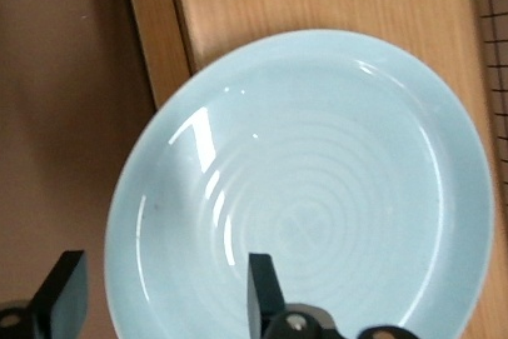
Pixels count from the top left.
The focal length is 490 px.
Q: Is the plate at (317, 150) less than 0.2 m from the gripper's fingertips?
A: yes
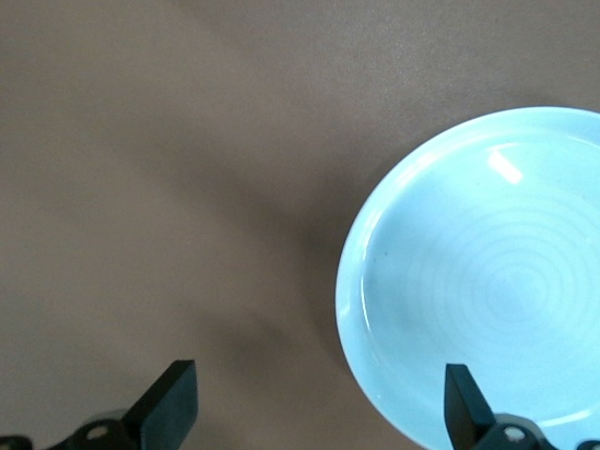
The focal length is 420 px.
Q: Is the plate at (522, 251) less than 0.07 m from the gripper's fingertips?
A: no
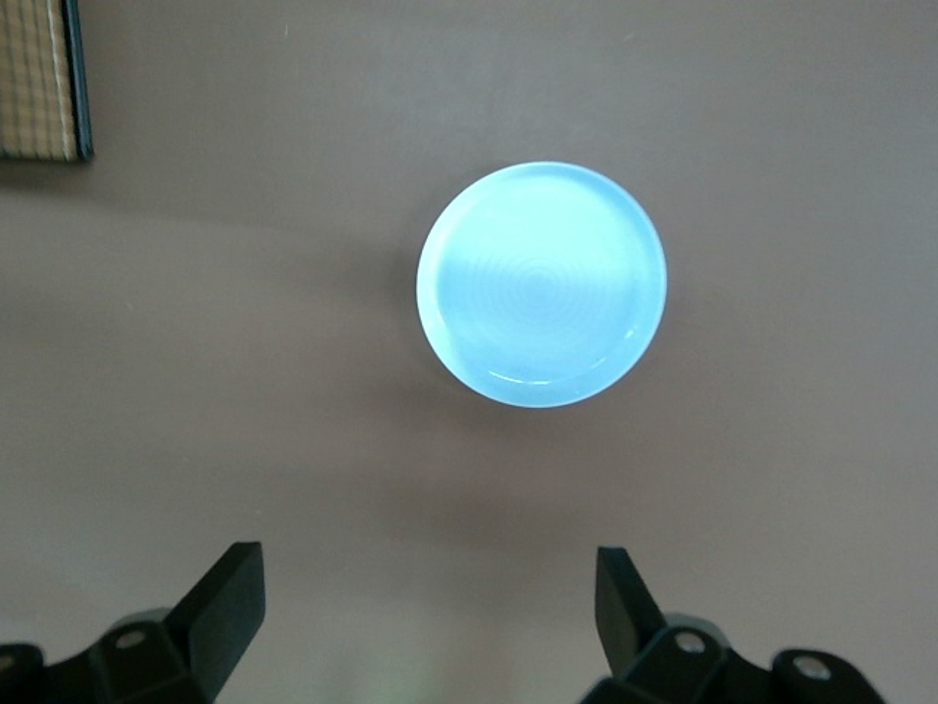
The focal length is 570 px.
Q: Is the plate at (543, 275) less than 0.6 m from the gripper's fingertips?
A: yes
